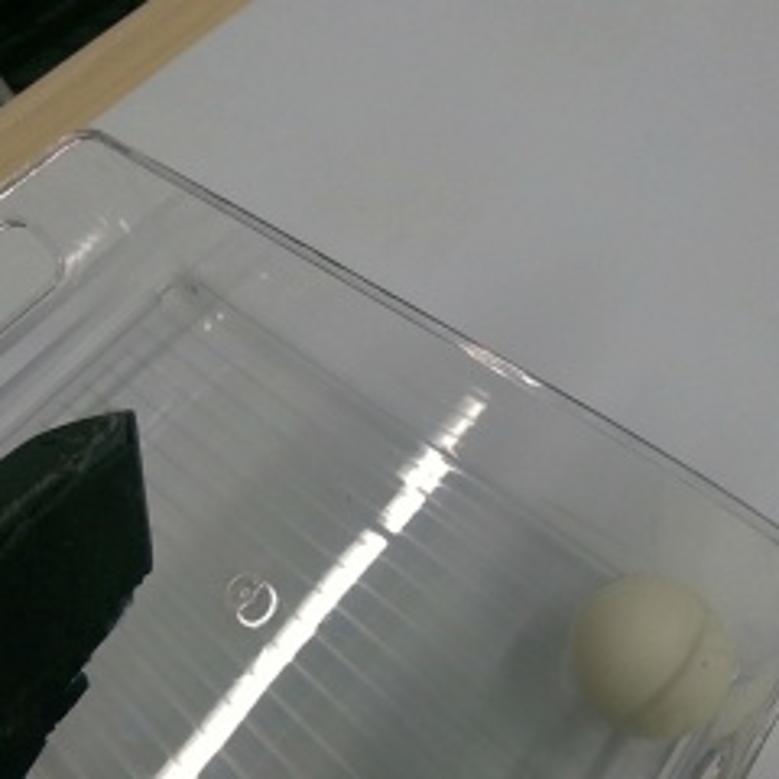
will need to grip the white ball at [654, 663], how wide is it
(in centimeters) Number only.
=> 4.1
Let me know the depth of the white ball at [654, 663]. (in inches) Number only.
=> 6.6
